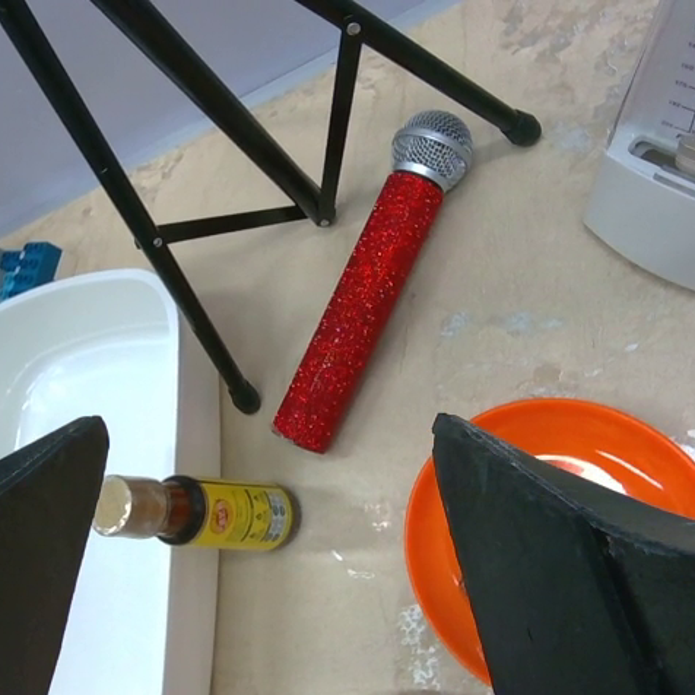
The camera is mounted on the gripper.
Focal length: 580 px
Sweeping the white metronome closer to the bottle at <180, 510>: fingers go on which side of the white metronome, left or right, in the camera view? right
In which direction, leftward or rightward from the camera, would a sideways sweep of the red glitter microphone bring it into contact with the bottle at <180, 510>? leftward
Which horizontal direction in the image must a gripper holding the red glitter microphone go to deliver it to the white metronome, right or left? right
